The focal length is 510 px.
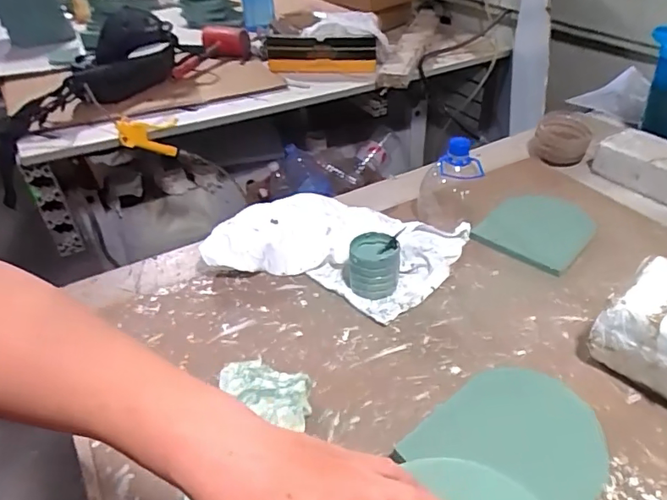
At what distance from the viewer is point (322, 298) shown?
0.671m

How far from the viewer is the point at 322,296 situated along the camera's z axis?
0.675 metres

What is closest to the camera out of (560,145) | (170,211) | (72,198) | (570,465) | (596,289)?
(570,465)

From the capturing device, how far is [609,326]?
508mm

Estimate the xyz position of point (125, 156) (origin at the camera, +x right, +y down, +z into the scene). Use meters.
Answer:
(-0.973, -0.440, 2.522)

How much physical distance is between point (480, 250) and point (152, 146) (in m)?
0.833

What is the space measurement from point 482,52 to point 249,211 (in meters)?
1.165

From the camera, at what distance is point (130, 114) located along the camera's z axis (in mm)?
1346

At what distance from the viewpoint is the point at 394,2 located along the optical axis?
5.861ft

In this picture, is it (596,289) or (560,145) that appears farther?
(560,145)

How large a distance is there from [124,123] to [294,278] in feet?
2.394

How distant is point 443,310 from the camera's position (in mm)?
643

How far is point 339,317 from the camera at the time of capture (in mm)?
638

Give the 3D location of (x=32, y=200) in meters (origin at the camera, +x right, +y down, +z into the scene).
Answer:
(-0.667, -0.109, 1.206)

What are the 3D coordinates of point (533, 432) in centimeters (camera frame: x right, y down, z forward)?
(19.5, 17.7, 47.2)

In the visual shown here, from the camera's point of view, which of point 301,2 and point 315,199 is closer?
point 315,199

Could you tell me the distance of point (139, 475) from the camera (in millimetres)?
483

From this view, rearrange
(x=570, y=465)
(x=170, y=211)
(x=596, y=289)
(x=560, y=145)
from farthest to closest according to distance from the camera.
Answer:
(x=170, y=211), (x=560, y=145), (x=596, y=289), (x=570, y=465)

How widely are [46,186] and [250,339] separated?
84.3 centimetres

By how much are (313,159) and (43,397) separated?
1561 mm

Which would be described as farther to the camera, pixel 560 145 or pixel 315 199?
pixel 560 145

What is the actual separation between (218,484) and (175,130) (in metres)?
1.151

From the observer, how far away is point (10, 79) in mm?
1572
